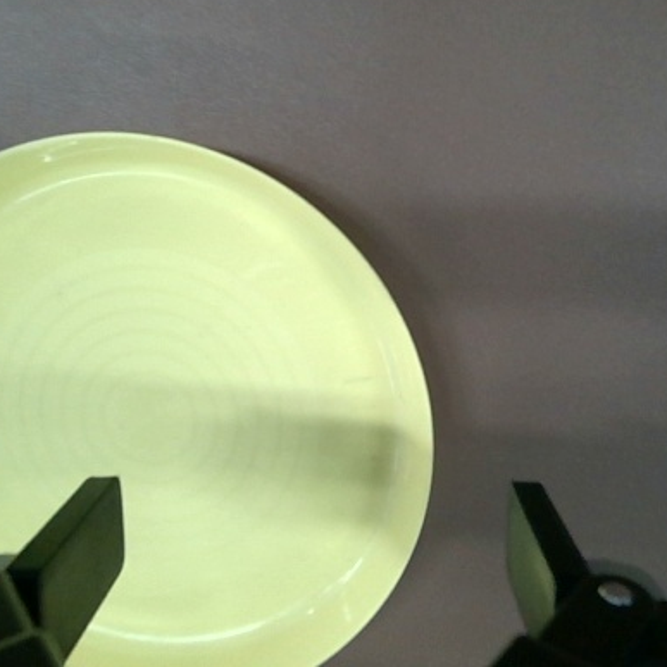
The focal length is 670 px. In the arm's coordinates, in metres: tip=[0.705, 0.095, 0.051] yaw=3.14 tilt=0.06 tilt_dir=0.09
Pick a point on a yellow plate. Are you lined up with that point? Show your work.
Yellow plate: at (130, 390)
Going straight down, the gripper lands at: (339, 429)
Offset right in the image ~ -0.067 m
Offset up in the image ~ 0.012 m
Image right, in the arm's axes = (cos(yaw), sin(yaw)) = (cos(3.14), sin(3.14)) = (-1.000, 0.002)
Image up, in the arm's axes = (-sin(yaw), cos(yaw)) = (-0.002, -1.000)
Move = offset right * image right + offset up * image up = -0.067 * (-1.000, 0.002) + 0.012 * (-0.002, -1.000) = (0.067, -0.012) m
Goal = tip + move = (0.705, 0.095) + (0.067, -0.012) = (0.772, 0.083) m
Distance to move = sqrt(0.067**2 + (-0.012)**2) = 0.068 m
Lined up (within 0.02 m)? 0.068 >= 0.02, so no
